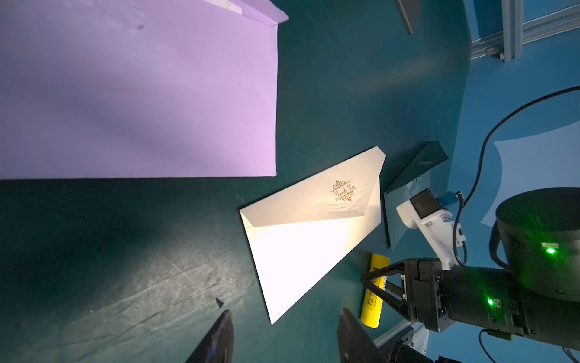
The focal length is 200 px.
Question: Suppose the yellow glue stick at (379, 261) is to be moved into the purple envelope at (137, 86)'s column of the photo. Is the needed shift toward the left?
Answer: yes

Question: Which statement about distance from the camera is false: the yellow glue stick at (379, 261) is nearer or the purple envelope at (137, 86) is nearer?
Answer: the yellow glue stick is nearer

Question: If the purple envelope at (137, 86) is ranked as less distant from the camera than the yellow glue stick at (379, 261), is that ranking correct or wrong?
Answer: correct

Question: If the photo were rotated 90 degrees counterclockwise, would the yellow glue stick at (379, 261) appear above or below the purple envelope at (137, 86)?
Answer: above

